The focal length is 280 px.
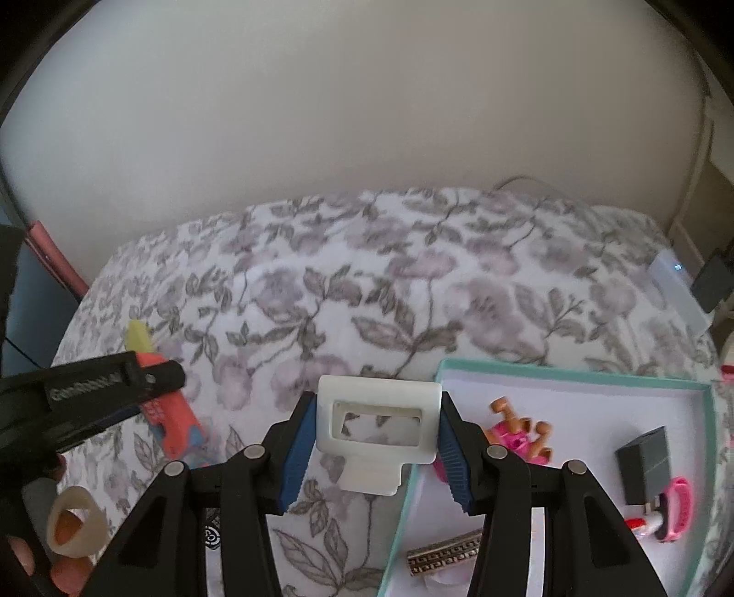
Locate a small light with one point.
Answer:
[678, 286]

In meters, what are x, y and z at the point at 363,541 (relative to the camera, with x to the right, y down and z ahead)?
(-0.006, 0.152, 0.154)

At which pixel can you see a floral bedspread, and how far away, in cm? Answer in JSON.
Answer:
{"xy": [367, 285], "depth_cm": 27.4}

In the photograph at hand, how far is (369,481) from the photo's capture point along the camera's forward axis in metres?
0.115

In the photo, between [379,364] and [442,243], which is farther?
[442,243]

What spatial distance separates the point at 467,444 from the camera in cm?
7.9

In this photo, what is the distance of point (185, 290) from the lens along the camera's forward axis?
34.2 cm

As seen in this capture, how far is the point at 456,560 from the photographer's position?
120 mm

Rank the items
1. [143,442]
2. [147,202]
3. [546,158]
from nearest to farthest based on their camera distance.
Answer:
[143,442]
[546,158]
[147,202]

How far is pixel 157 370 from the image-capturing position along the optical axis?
0.414ft

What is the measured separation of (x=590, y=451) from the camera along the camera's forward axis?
150 millimetres

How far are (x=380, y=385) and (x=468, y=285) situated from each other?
17.3 cm

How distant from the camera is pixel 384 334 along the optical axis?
0.244m

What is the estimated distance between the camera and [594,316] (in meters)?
0.210

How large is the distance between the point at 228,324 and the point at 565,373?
0.320 m

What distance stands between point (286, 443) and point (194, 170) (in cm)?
55.8

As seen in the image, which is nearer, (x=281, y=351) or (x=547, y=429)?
(x=547, y=429)

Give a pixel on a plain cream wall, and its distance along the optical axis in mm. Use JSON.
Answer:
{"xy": [348, 106], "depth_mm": 303}

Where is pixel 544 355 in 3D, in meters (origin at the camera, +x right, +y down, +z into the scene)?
(0.144, 0.026, 0.205)

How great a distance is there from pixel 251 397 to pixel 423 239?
0.784 ft
